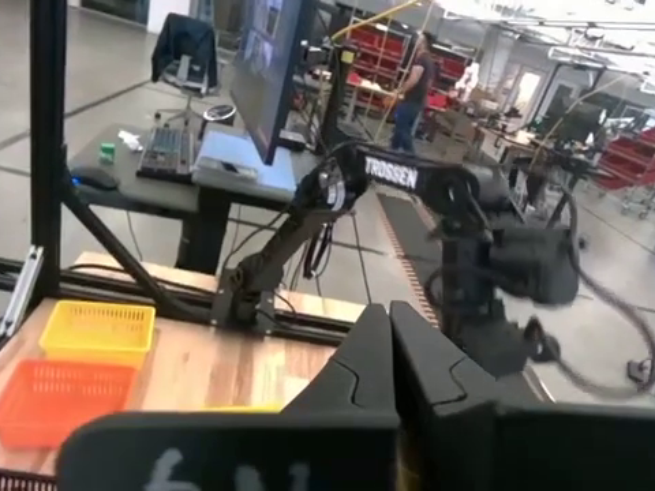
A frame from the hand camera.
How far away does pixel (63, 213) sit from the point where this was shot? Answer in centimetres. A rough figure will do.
I'd estimate 87 centimetres.

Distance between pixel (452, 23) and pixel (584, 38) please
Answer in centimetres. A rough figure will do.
I'd say 153 centimetres.

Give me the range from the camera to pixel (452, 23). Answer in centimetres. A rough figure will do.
Approximately 521 centimetres.

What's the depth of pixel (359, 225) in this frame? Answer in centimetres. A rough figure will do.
Looks like 408 centimetres.

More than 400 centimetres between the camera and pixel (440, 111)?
yes

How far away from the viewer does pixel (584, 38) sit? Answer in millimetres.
Around 5011 millimetres.

